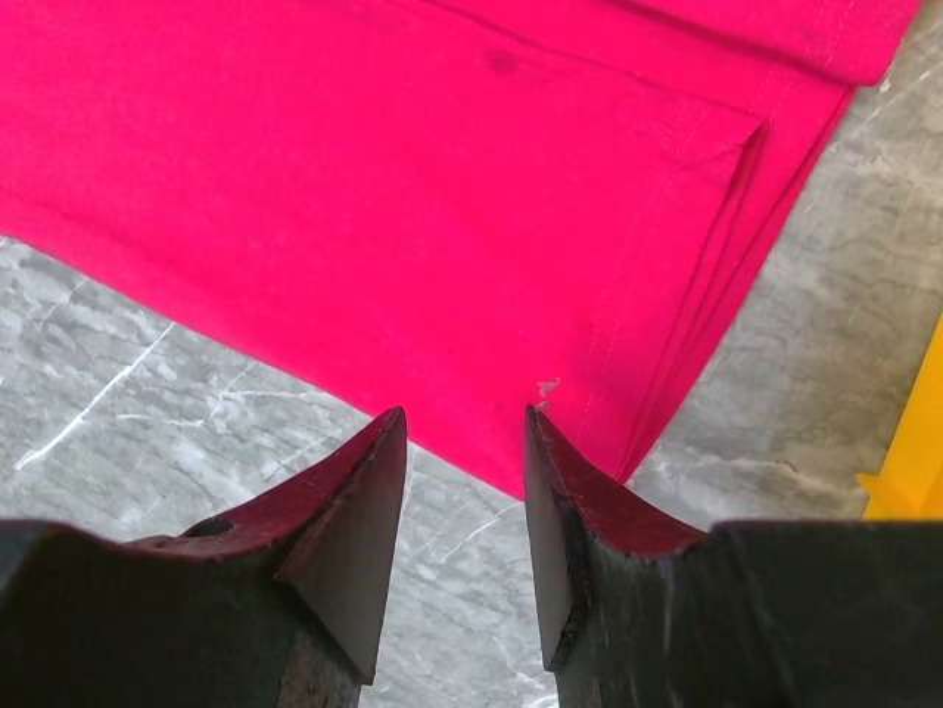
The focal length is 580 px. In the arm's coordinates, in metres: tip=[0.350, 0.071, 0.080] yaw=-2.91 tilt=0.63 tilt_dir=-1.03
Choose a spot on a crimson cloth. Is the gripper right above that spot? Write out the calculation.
Crimson cloth: at (463, 213)
Spot straight below the gripper: (508, 355)
Error right in the picture ≈ -0.016 m
Error up in the picture ≈ 0.050 m
Picture right, in the arm's axes = (cos(yaw), sin(yaw)) = (cos(-2.91), sin(-2.91)) = (-0.973, -0.230)
Picture up, in the arm's axes = (-sin(yaw), cos(yaw)) = (0.230, -0.973)
Move = error right × picture right + error up × picture up = -0.016 × (-0.973, -0.230) + 0.050 × (0.230, -0.973) = (0.027, -0.045) m
New position = tip + move = (0.350, 0.071) + (0.027, -0.045) = (0.377, 0.026) m
Length of the move = √(0.027² + (-0.045)²) = 0.052 m
Lined up (within 0.02 m)? 0.052 ≥ 0.02, so no
